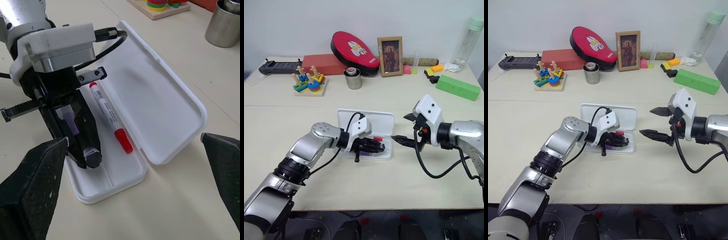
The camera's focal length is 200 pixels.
> how far is it the red marker seen at 110,117 to the spot at 145,28
29.4 centimeters
> When you look at this picture and think about how far things are from the camera, which would you say is nearer, the red marker seen at 110,117 or the spot at 14,114?
The spot at 14,114
> The spot at 231,26 is how far from the camera?
40.6 centimeters
> Estimate the camera's range to the spot at 48,171.
7.5 centimeters
> Which one is closer to the lens, the spot at 37,225 or the spot at 145,28, in this image?
The spot at 37,225
